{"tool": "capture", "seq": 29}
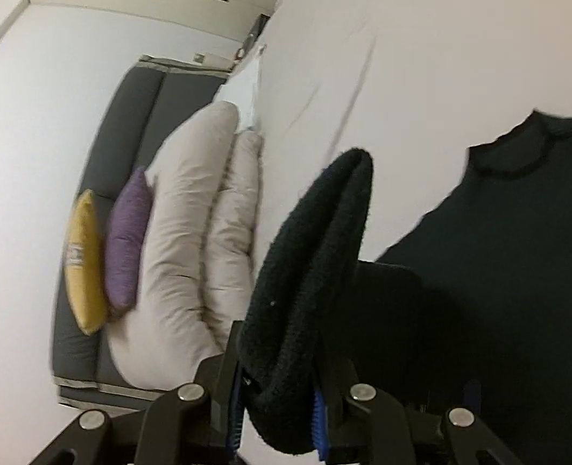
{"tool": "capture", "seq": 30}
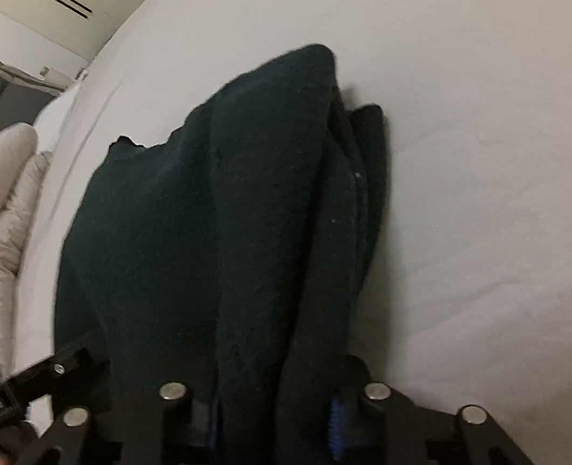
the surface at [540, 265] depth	8 centimetres
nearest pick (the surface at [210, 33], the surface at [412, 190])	the surface at [412, 190]
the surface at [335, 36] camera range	19 centimetres
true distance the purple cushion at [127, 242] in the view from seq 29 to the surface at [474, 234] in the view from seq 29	88 centimetres
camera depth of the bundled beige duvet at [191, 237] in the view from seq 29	84 centimetres
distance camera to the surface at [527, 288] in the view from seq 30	8 centimetres
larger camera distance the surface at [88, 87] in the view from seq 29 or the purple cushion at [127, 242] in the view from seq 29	the surface at [88, 87] in the view from seq 29
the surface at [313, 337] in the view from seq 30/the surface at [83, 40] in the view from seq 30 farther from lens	the surface at [83, 40] in the view from seq 30
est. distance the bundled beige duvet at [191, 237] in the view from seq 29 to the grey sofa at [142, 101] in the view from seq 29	133 centimetres
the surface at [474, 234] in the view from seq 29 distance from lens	29 centimetres
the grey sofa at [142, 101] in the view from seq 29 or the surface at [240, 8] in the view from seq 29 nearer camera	the grey sofa at [142, 101] in the view from seq 29
